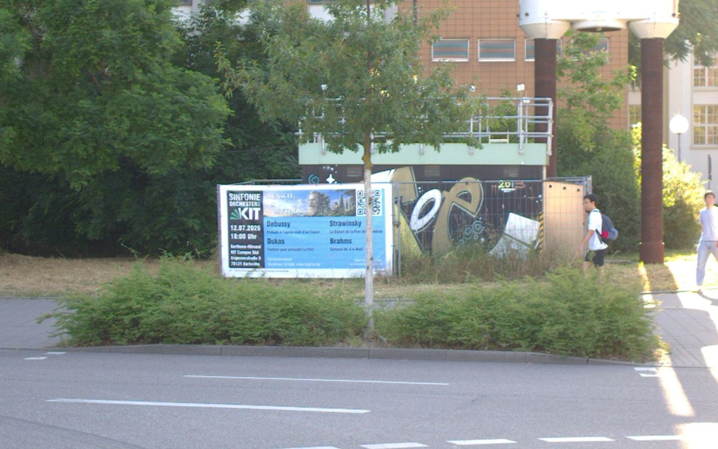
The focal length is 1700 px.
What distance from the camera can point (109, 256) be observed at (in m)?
42.7

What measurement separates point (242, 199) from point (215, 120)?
2894mm

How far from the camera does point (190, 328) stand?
2236 centimetres

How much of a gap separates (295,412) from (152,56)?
19.7 m

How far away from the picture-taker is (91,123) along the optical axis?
33.7 metres

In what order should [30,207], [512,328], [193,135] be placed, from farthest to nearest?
1. [30,207]
2. [193,135]
3. [512,328]

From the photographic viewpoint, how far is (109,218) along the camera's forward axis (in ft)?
136

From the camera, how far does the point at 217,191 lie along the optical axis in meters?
40.0

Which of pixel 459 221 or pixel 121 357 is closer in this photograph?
pixel 121 357

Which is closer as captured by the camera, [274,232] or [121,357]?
[121,357]

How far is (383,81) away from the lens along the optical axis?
21310 millimetres

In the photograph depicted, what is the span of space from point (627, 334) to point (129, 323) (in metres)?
6.69

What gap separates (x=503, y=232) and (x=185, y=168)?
35.5ft

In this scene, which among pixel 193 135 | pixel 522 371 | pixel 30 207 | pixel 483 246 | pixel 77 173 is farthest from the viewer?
pixel 30 207

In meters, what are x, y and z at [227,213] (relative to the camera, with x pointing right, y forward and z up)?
(-3.07, 40.00, 0.25)

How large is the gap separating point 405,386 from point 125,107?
17.5 meters

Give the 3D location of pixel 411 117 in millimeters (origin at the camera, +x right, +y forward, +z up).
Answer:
(657, 21348, 1339)

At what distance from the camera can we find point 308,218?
3197 cm

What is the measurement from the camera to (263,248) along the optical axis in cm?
3229

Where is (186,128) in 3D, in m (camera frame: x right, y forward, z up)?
(-3.47, 34.29, 1.91)

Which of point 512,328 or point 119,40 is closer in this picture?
point 512,328

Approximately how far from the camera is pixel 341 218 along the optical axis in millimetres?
31788

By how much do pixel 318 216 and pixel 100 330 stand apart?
9547mm
